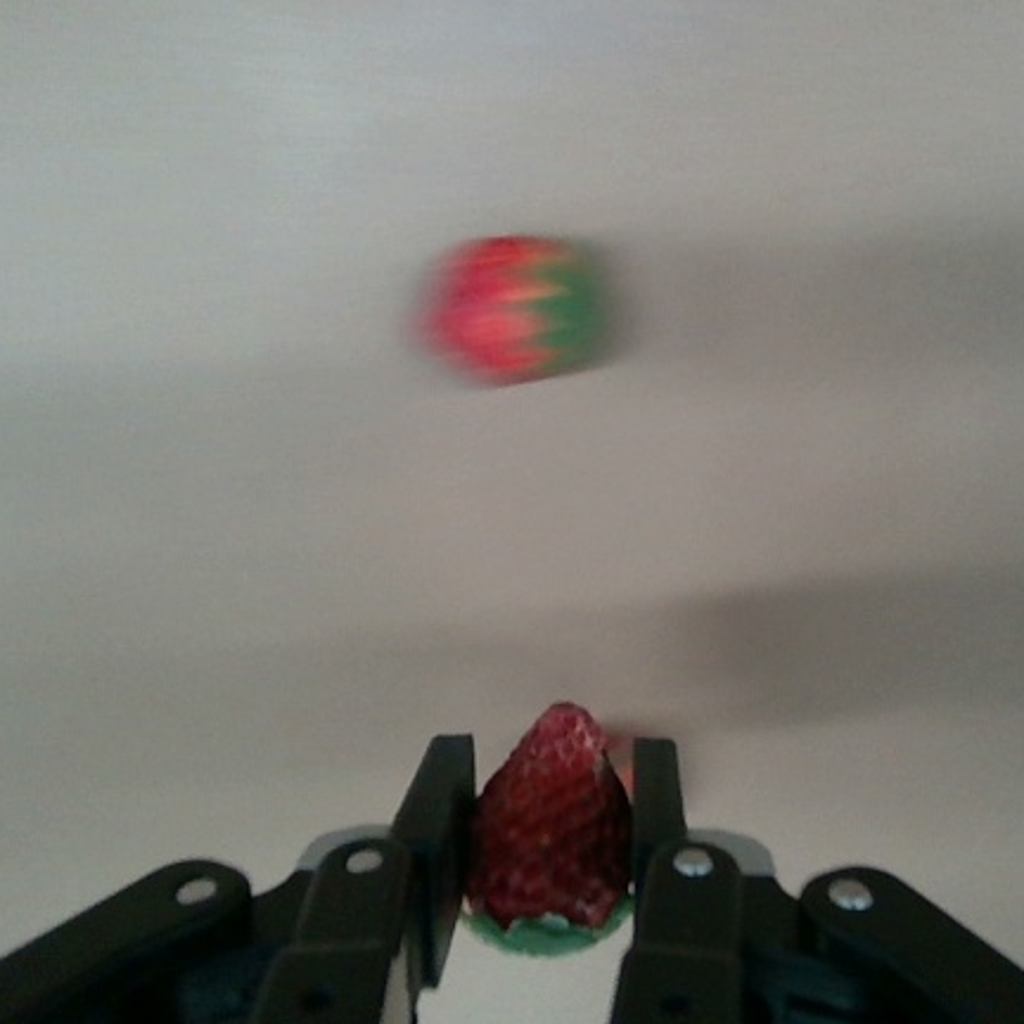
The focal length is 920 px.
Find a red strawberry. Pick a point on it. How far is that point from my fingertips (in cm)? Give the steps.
Where the fingertips would meet: at (557, 792), depth ≈ 16.4 cm
Red strawberry: at (551, 821), depth ≈ 13.5 cm
Ahead = object depth − fingertip depth = 13.5 − 16.4 = -2.9 cm
Right of the fingertips ≈ 0.1 cm
Down from the fingertips ≈ -0.6 cm
Straight-line distance = √(ahead² + right² + down²) = √((-2.9)² + 0.1² + (-0.6)²) = 3.0 cm
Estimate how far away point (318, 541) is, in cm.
22.9
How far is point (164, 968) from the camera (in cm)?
9.9
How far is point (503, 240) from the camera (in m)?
0.184
